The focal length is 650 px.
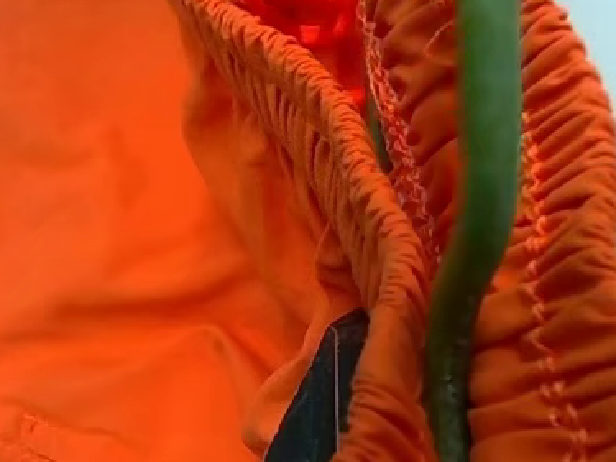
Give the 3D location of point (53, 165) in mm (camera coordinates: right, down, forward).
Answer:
(-85, -22, 227)

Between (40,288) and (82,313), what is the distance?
0.017m

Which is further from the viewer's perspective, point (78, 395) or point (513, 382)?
point (78, 395)

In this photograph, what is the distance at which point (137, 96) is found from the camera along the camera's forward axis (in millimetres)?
234

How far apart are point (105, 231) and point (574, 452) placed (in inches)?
6.70

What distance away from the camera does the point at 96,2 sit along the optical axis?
24.5 cm

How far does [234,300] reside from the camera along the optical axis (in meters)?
0.200

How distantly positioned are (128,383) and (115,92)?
0.333 ft

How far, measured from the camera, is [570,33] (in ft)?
0.272

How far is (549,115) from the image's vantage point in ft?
0.261

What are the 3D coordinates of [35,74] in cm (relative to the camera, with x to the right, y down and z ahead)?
(-9.4, -5.4, 23.9)

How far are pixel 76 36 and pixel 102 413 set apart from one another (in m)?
0.133

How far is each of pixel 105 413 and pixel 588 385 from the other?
0.153 metres

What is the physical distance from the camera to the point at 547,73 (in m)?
0.081

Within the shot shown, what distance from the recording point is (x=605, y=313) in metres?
0.077

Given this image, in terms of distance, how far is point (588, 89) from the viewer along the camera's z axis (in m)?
0.080

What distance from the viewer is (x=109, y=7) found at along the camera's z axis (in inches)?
9.61

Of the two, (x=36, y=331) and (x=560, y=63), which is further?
(x=36, y=331)

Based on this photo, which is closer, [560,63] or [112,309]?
[560,63]

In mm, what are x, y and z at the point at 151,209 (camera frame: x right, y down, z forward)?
(-50, -7, 216)
